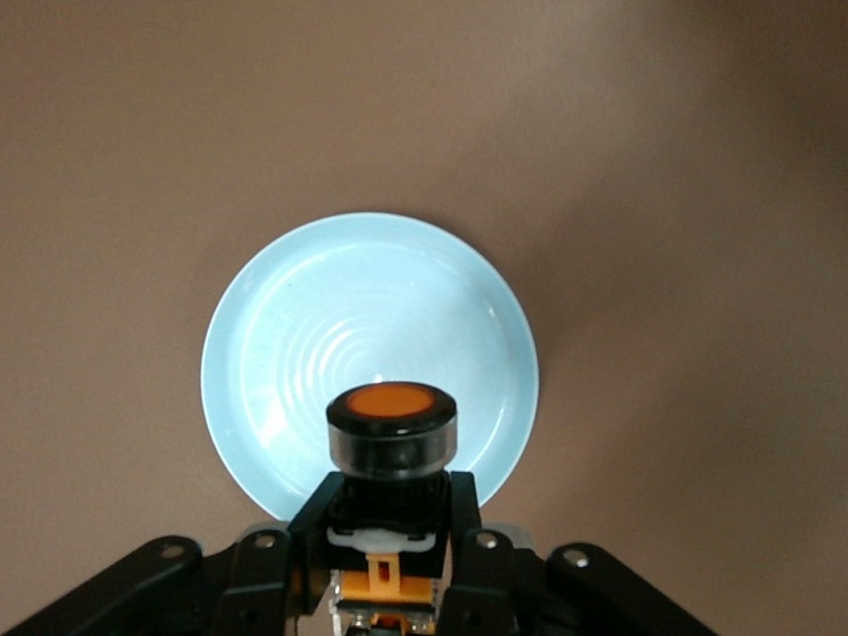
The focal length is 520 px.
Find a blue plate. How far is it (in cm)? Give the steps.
Pixel: (358, 298)
Endpoints: (201, 375), (534, 348)
Span in the image = sqrt((534 - 201)^2 + (375 - 348)^2) = 334 px
True span ≈ 18.4 cm
Distance from the camera = focal length * true span / span in the image = 520 * 18.4 / 334 = 28.6 cm
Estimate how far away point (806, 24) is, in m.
0.287
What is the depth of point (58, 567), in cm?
30.9
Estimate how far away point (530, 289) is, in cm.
29.7
